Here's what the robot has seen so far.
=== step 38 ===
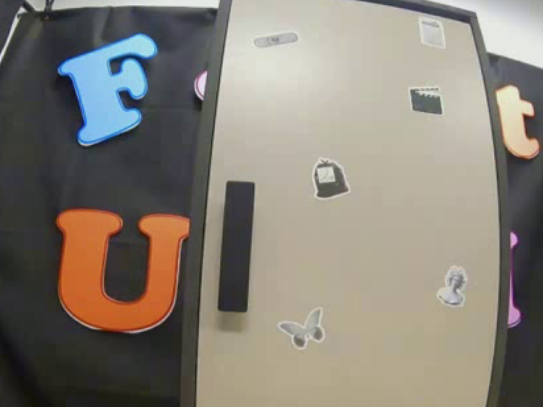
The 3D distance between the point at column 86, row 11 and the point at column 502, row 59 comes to 122.1 cm.
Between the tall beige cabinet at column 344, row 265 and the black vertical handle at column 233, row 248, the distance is 11.6 cm.
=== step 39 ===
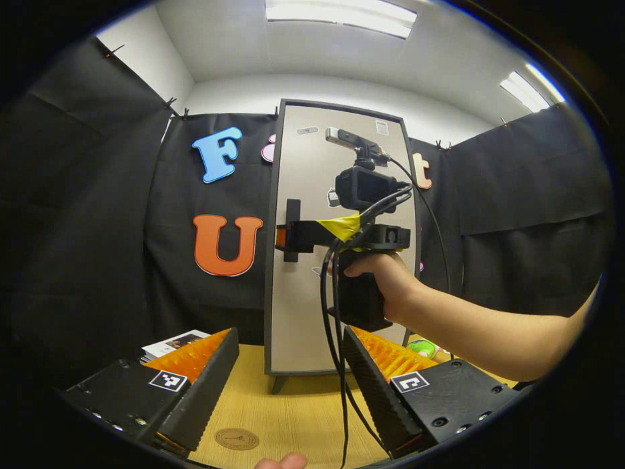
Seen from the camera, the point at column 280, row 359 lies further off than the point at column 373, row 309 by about 19.5 cm.
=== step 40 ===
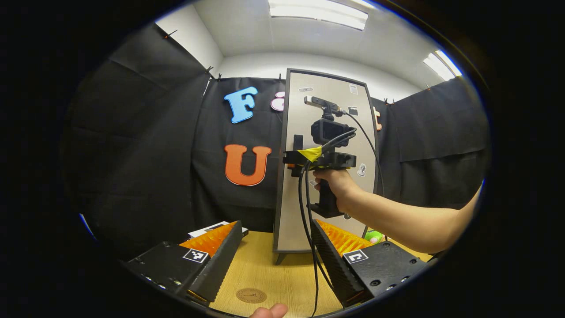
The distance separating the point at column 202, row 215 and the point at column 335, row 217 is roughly 83.3 cm.
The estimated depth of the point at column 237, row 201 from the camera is 81.6 cm.
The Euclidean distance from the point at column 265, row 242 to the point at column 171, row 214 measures 60.5 cm.
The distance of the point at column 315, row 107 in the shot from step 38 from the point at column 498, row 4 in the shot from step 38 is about 133.3 cm.
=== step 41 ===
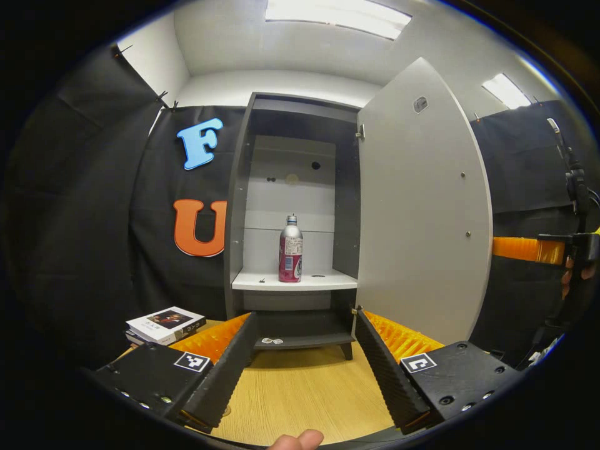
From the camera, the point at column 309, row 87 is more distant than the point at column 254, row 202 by 46.2 cm.
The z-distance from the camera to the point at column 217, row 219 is 84.9 cm.
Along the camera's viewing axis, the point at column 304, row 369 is 47.0 cm out.
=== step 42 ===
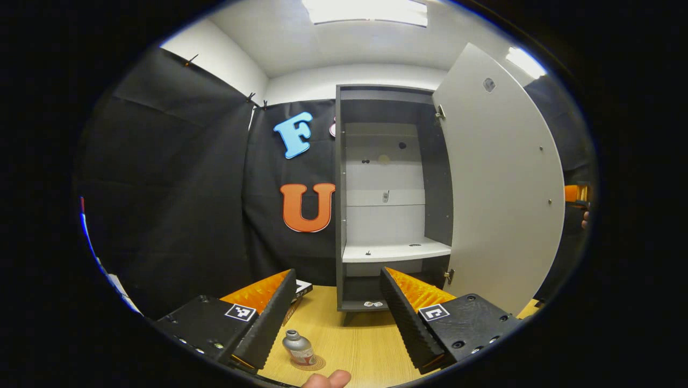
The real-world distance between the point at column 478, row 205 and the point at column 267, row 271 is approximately 101.7 cm.
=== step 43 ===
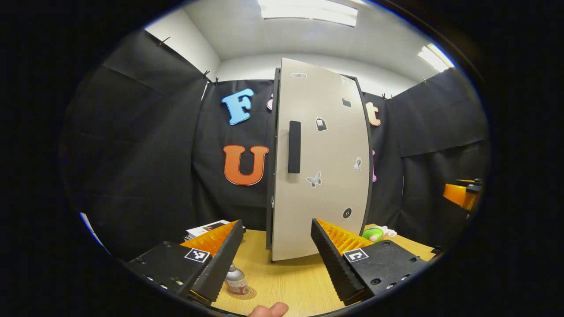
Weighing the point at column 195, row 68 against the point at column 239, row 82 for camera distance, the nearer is the point at column 195, row 68.
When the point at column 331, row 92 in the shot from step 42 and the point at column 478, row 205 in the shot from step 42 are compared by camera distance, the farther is the point at column 331, row 92 in the shot from step 42.
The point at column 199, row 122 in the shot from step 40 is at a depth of 87.0 cm.
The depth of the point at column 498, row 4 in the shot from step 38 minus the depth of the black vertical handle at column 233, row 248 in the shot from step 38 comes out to 83.8 cm.
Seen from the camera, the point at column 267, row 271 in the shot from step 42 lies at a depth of 82.1 cm.
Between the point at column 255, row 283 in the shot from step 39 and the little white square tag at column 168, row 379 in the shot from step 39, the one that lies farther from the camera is the point at column 255, row 283 in the shot from step 39.
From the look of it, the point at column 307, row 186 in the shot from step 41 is 75.8 cm from the camera.
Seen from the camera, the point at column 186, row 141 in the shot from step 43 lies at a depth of 78.8 cm.
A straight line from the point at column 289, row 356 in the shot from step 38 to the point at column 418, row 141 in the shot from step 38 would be 30.6 cm long.
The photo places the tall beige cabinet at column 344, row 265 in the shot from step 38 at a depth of 42.7 cm.
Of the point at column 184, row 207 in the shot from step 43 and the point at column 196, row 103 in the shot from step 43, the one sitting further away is the point at column 196, row 103 in the shot from step 43.
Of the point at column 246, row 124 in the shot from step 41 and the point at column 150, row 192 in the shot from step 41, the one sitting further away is the point at column 150, row 192 in the shot from step 41.
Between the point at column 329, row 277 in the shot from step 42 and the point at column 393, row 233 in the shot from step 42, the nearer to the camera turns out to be the point at column 393, row 233 in the shot from step 42.
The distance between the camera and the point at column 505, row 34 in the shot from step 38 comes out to 120.3 cm.
